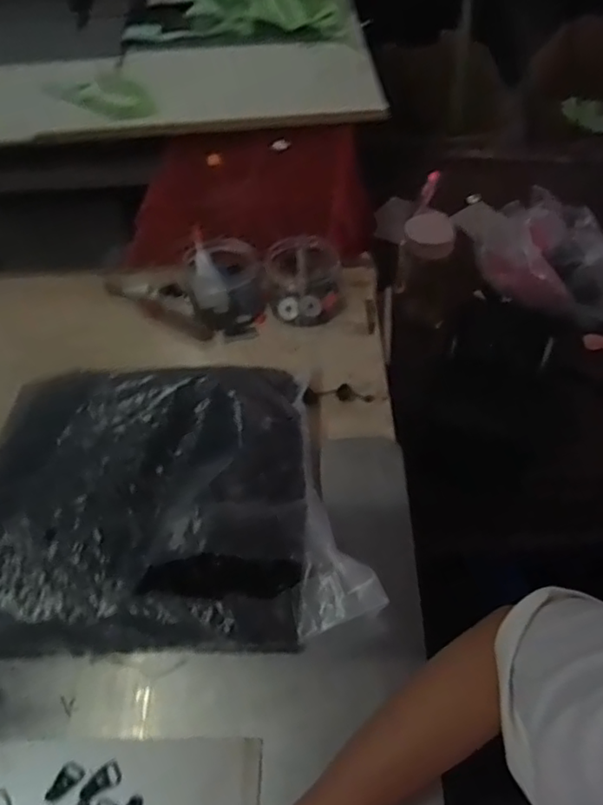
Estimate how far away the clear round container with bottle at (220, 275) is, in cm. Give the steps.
Endpoints: (227, 237), (227, 337)
Physical span ~ 11.2 cm
Apparent span = 337 - 237 = 100 px
Focal length ~ 620 px
Distance = focal length * physical span / apparent span = 620 * 11.2 / 100 = 69.4 cm
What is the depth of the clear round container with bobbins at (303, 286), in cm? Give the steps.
Endpoints: (303, 235), (303, 326)
Physical span ~ 10.4 cm
Apparent span = 326 - 235 = 91 px
Distance = focal length * physical span / apparent span = 620 * 10.4 / 91 = 70.9 cm
